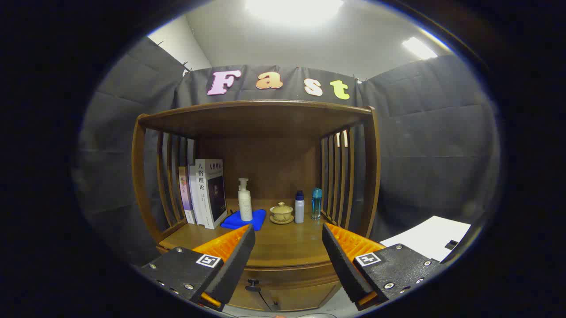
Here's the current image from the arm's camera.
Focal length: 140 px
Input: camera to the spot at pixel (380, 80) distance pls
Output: The depth is 87.7 cm.
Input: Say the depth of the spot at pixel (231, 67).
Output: Approximately 99.0 cm.
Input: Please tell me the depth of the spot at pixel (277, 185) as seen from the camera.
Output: About 58.8 cm.
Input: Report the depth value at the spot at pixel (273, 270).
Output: About 23.1 cm from the camera.
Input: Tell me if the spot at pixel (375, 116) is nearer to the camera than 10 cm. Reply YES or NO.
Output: NO
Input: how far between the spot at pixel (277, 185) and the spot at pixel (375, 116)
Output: Close to 45.9 cm.
